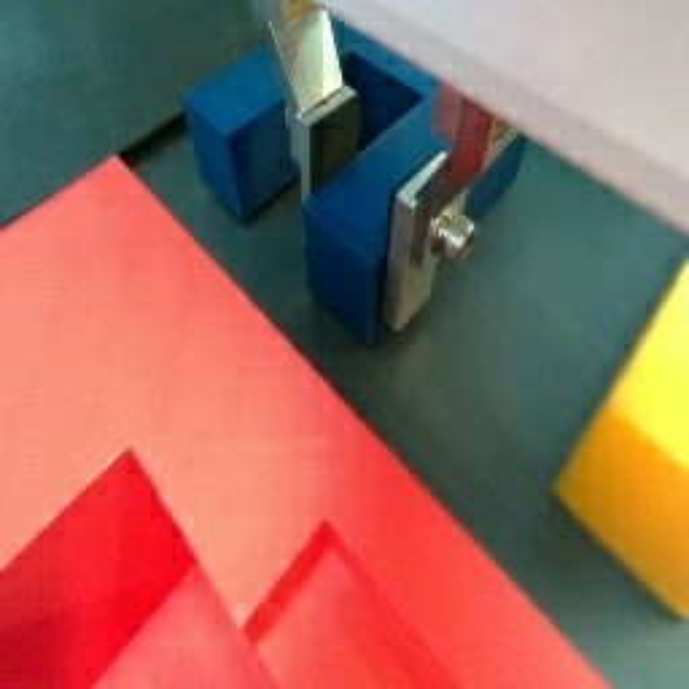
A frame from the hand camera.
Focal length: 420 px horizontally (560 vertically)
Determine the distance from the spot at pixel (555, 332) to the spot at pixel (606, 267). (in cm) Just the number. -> 3.5
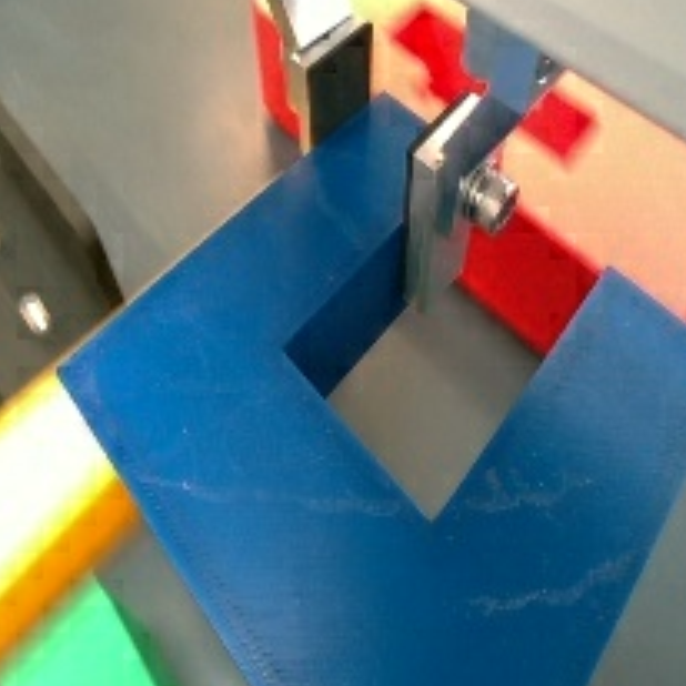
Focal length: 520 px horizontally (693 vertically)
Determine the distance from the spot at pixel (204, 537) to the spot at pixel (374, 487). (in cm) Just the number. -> 3.3
